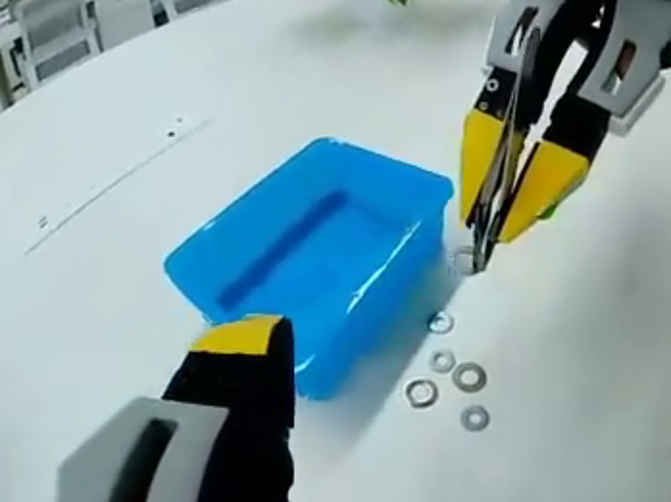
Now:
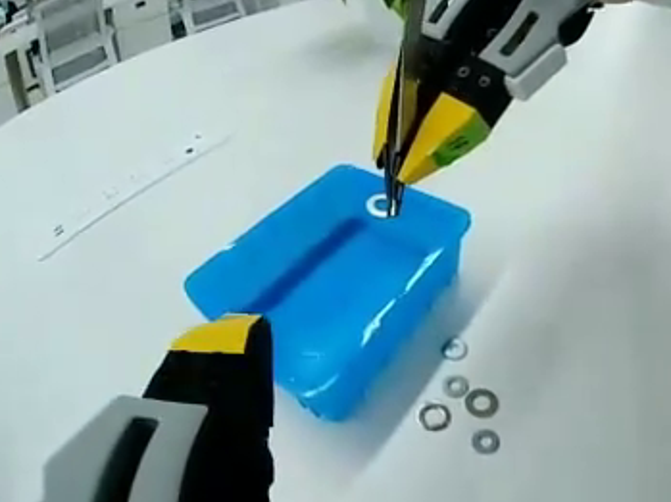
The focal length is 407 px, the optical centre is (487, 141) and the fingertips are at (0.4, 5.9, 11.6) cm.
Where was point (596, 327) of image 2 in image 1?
[584, 300]
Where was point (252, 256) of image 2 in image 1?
[232, 234]
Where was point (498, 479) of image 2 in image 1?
[488, 459]
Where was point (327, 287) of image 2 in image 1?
[311, 263]
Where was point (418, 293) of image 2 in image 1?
[400, 266]
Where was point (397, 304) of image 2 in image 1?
[379, 278]
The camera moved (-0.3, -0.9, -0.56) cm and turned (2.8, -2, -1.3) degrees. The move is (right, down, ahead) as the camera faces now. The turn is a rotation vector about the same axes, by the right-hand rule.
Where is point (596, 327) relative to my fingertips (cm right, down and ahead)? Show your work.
Same point in image 1: (584, 300)
Lens distortion: too large to triangulate
Depth by eye ≈ 25.5 cm
Right of the camera ≈ 7.7 cm
Down from the camera ≈ 13.0 cm
Offset = (right, down, depth) - fingertips = (7.7, 13.0, 25.5) - (0.4, 5.9, 11.6) = (7.3, 7.1, 13.9) cm
Between the fingers? no
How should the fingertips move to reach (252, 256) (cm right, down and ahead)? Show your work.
Same point in image 1: (232, 234)
Lens distortion: too large to triangulate
Depth by eye ≈ 23.6 cm
Right of the camera ≈ -16.0 cm
Down from the camera ≈ 7.9 cm
Offset = (right, down, depth) - fingertips = (-16.0, 7.9, 23.6) - (0.4, 5.9, 11.6) = (-16.4, 2.0, 12.0) cm
Between the fingers? no
